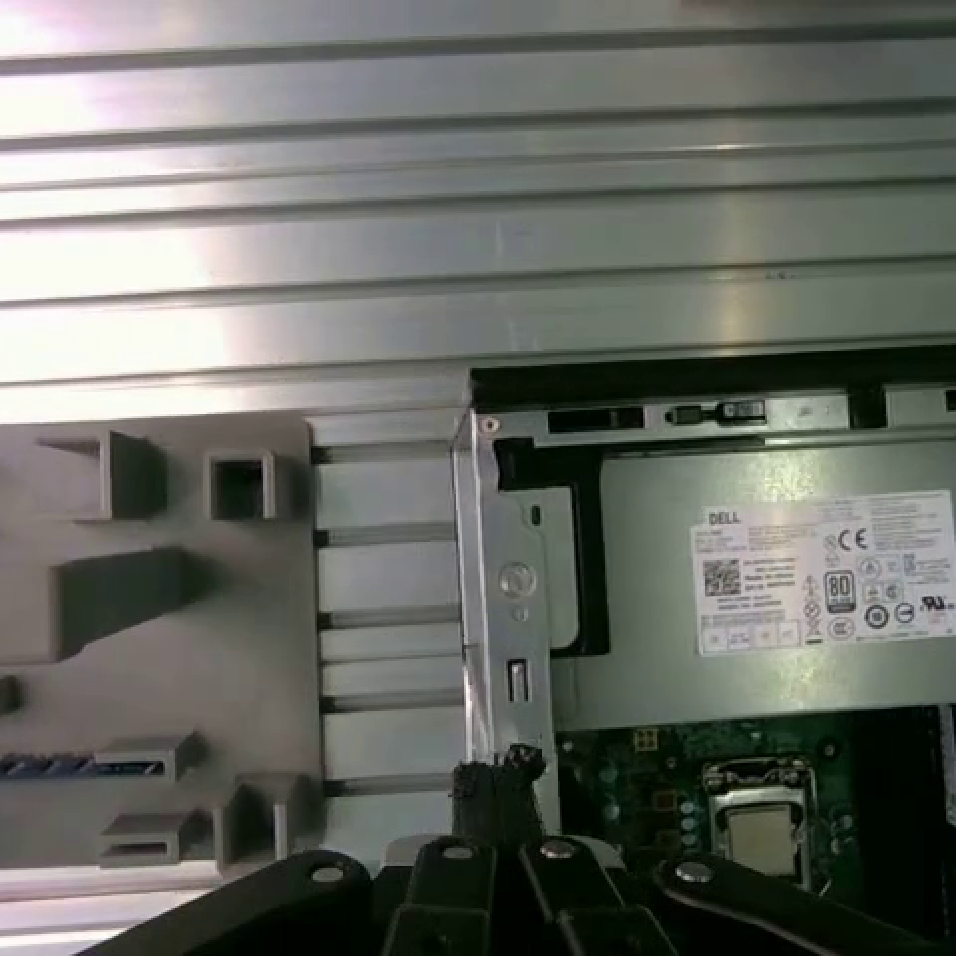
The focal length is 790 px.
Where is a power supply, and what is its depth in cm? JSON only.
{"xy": [628, 650], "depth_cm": 22.2}
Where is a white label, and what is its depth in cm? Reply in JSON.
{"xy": [831, 572], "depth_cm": 22.5}
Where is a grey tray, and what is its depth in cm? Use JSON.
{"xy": [259, 658], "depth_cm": 37.0}
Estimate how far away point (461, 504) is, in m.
0.37
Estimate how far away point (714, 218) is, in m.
0.39
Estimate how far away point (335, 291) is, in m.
0.38
